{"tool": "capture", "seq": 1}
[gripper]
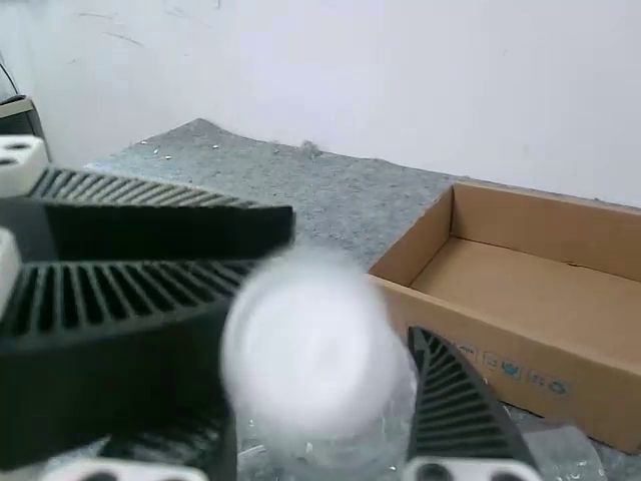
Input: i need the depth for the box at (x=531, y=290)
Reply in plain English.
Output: Approximately 32.2 cm.
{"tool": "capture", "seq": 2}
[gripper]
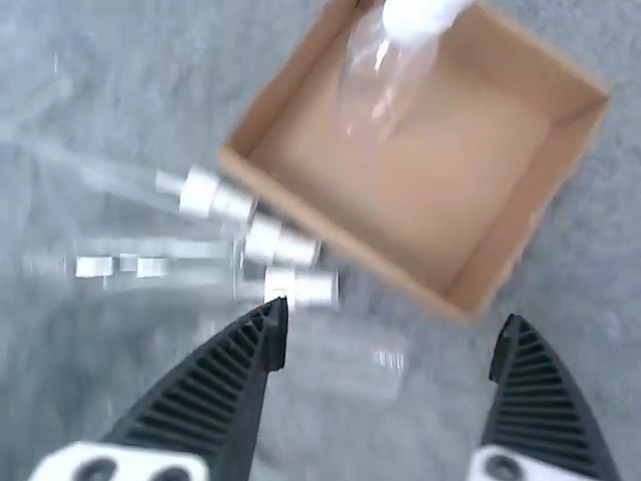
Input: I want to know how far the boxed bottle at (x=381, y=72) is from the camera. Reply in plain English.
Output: Approximately 21.4 cm.
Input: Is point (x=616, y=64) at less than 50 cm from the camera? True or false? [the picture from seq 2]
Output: true
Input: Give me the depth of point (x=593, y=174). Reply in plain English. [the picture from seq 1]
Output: Close to 42.0 cm.
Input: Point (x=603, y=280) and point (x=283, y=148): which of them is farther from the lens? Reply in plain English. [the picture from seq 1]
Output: The farther one is point (x=283, y=148).
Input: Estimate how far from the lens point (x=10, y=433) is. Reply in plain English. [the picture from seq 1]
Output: About 6.3 cm.
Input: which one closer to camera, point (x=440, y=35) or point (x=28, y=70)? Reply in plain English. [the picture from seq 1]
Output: That's point (x=440, y=35).
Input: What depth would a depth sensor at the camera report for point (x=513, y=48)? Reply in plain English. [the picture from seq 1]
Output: Approximately 40.9 cm.
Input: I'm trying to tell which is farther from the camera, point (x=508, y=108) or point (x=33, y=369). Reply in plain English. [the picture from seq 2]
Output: It's point (x=508, y=108).
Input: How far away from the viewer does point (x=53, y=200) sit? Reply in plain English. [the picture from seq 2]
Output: 26.8 cm from the camera.
